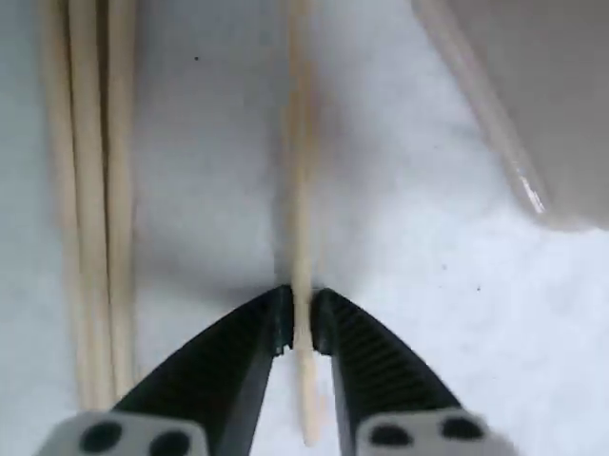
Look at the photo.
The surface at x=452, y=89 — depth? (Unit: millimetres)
134 millimetres
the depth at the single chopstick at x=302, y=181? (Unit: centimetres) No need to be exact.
14 centimetres
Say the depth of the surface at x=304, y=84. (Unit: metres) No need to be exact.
0.13 metres
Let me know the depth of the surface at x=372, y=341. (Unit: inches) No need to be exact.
4 inches
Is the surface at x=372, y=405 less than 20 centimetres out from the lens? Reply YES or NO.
YES
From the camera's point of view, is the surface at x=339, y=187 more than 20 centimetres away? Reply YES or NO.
NO
